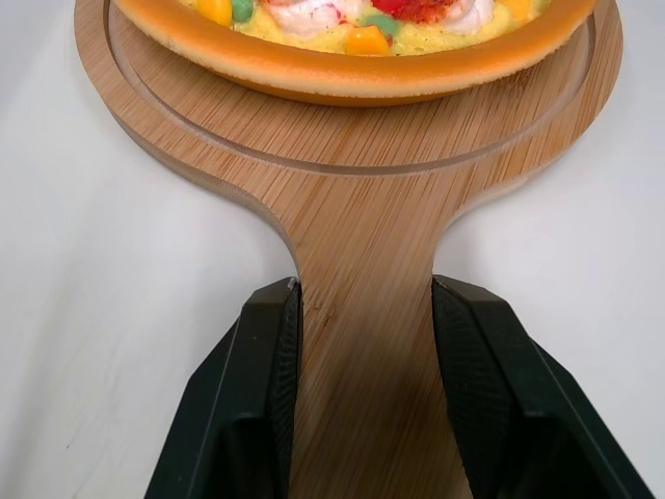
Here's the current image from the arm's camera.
[request] What's the distance from my viewpoint to point [527, 285]?
[reply] 11.4 centimetres.
[request] Tell me how far it is between point [527, 285] and point [188, 349].
[reply] 9.3 centimetres.
[request] If I'm looking through this camera, how far away is point [255, 108]?
[reply] 11.5 centimetres.
[request] Calculate the distance from point [255, 108] to point [80, 32].
[reply] 6.7 centimetres.
[request] Next, the distance between point [569, 381] and point [215, 31].
[reply] 10.9 centimetres.
[request] Is point [350, 228] nearer to the point the photo was taken from than point [80, 32]?
[reply] Yes.
[request] Depth estimate for point [215, 31], please.
[reply] 10.3 centimetres.
